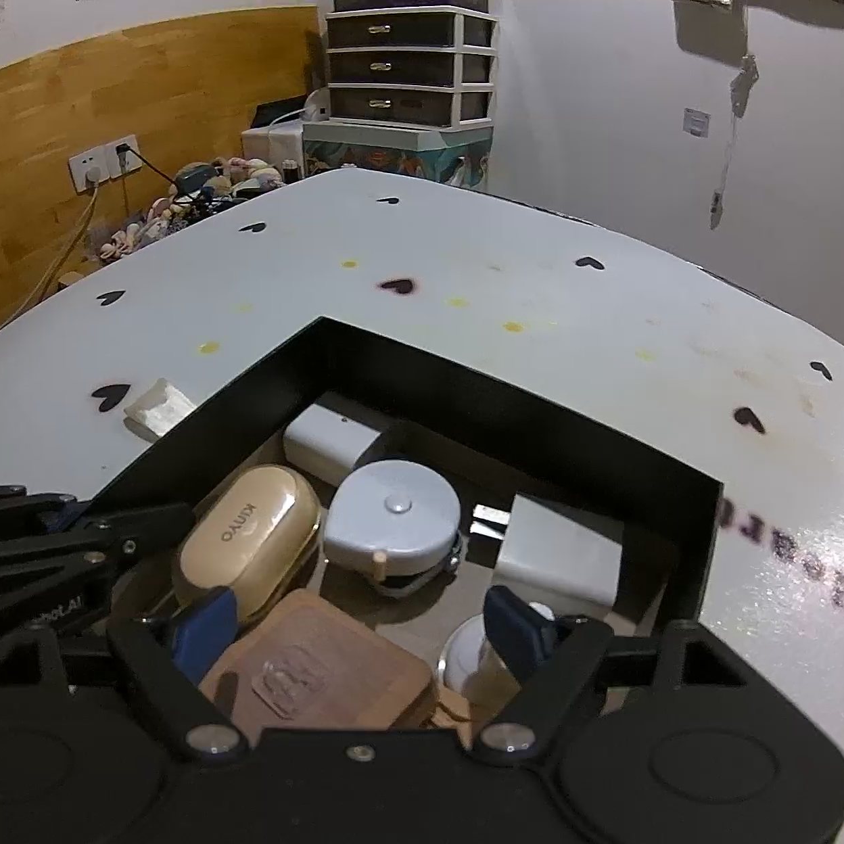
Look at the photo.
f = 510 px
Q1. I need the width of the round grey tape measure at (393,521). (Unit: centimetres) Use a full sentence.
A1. Edge to edge, the round grey tape measure at (393,521) spans 6.1 cm.

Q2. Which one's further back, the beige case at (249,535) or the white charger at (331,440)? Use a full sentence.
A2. Checking the beige case at (249,535) against the white charger at (331,440), the farther from the camera turns out to be the white charger.

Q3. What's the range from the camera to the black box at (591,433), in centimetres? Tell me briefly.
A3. The black box at (591,433) sits 18.8 cm from the camera.

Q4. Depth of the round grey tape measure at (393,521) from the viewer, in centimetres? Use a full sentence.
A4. The round grey tape measure at (393,521) is at a depth of 20.3 cm.

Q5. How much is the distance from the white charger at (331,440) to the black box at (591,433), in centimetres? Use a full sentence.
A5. The white charger at (331,440) and the black box at (591,433) are 11.9 cm apart.

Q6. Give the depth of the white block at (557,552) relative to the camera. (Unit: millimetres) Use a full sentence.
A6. The estimated depth of the white block at (557,552) from the camera is 190 mm.

